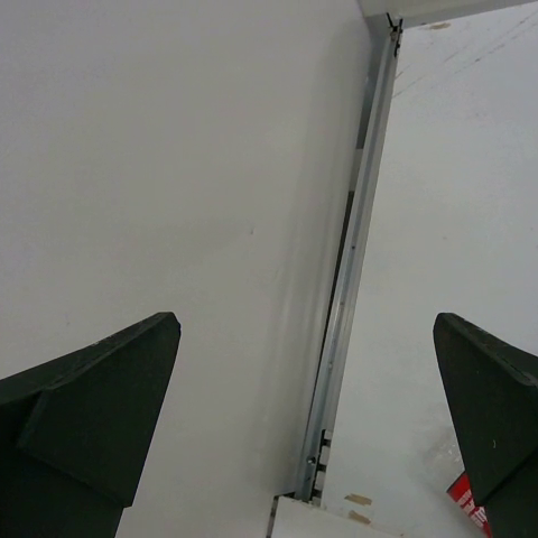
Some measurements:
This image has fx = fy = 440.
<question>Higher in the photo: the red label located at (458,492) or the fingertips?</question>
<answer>The fingertips are higher in the photo.</answer>
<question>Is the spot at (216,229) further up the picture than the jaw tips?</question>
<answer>Yes.</answer>
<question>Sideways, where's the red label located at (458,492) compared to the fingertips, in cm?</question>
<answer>Roughly 12 cm right for the red label located at (458,492).</answer>
